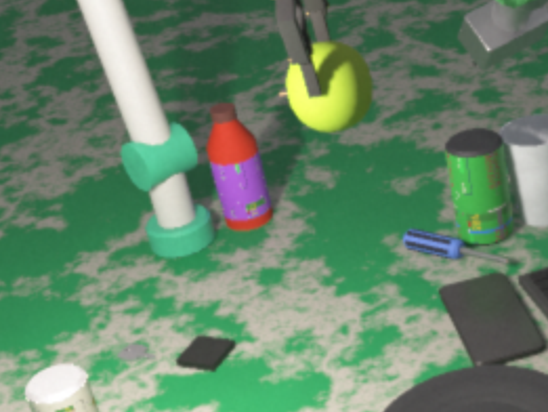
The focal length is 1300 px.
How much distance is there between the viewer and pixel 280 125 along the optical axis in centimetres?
187.9

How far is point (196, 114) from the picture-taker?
77.42 inches

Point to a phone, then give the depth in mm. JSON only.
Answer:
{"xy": [492, 320], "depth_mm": 1336}

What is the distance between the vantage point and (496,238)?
1474mm

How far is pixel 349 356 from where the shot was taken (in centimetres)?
134.9

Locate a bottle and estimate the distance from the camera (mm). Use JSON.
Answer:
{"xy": [238, 171], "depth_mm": 1591}

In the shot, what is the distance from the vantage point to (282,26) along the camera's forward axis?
1.122 m

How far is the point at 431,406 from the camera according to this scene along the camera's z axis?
1.232 m

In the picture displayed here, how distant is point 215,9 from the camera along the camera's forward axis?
7.717 ft
